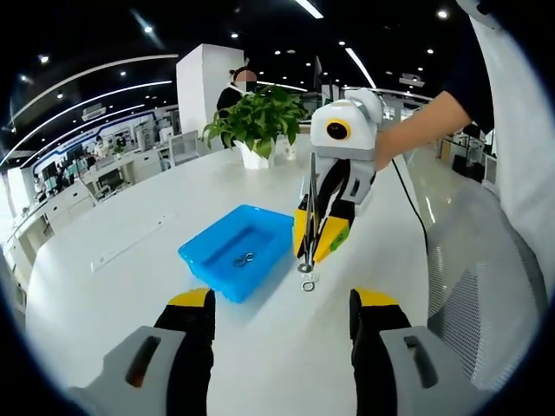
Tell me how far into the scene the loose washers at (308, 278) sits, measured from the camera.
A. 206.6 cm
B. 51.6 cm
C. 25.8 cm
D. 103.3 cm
C.
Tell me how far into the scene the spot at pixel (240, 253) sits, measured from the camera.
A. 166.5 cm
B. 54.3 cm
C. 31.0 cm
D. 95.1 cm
C.
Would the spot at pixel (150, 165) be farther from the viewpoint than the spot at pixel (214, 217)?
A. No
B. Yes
B.
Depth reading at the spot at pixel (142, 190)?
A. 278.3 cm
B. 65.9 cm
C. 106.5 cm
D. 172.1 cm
B.
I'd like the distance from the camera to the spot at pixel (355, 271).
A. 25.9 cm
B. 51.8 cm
A.
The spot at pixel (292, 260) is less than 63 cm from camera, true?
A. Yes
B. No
A.
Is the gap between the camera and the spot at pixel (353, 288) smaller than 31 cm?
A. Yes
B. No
A.
